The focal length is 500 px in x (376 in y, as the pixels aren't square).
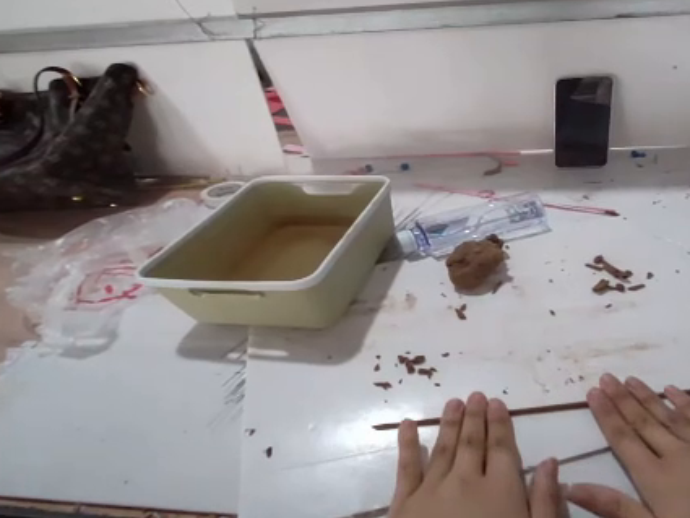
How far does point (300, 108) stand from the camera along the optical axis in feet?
2.710

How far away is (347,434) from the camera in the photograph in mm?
405

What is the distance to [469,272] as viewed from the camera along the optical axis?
0.494 meters

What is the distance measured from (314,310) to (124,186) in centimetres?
56.3

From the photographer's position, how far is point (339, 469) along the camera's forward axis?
0.383 metres

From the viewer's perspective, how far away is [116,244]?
0.635m

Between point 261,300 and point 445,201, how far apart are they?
337 mm

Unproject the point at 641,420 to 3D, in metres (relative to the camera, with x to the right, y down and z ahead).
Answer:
(0.212, 0.156, 0.327)

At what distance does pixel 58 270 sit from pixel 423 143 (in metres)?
0.547

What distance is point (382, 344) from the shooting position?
18.82 inches

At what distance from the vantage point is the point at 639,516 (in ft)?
0.865

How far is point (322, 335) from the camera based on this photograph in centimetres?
50.8

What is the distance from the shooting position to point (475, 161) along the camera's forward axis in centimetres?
79.6

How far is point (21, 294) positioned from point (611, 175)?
0.757 meters

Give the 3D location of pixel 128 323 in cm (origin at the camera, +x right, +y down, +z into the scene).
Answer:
(-22.7, 9.3, 62.3)

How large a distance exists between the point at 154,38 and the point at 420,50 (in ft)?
1.194

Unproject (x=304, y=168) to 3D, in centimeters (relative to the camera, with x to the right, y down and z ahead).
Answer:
(-6.0, -20.6, 88.8)

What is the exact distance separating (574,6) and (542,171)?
0.942ft
